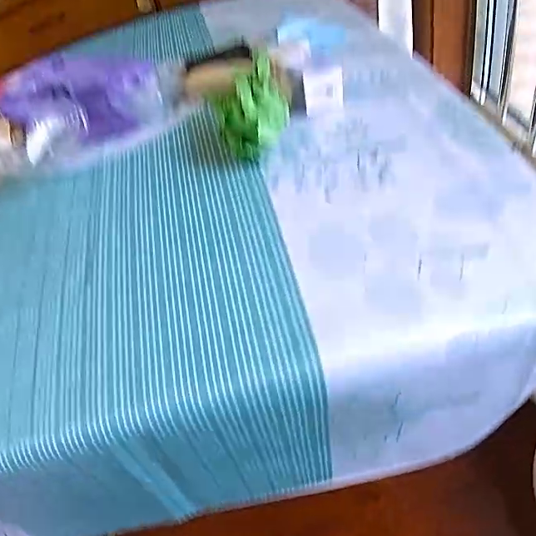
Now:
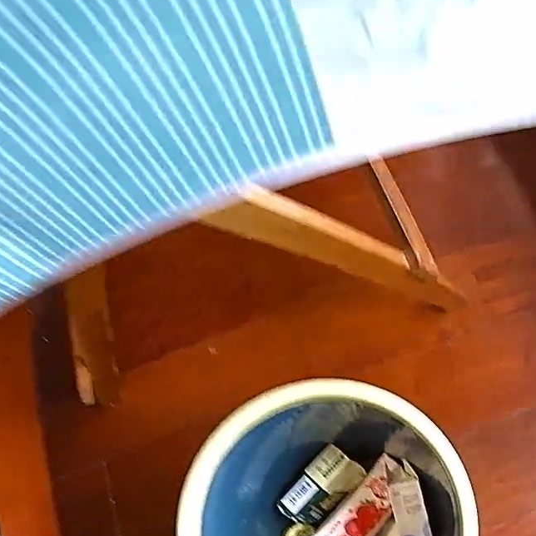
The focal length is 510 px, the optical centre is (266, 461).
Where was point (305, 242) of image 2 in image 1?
hidden
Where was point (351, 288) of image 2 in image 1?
hidden
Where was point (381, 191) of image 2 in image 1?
hidden
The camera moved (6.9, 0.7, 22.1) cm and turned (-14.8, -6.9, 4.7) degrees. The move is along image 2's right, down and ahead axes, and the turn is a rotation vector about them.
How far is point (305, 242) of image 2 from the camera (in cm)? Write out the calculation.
In image 1: hidden, so can't triangulate
Estimated depth ≈ 39.8 cm
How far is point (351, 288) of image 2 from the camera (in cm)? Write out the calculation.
In image 1: hidden, so can't triangulate
Estimated depth ≈ 64.1 cm
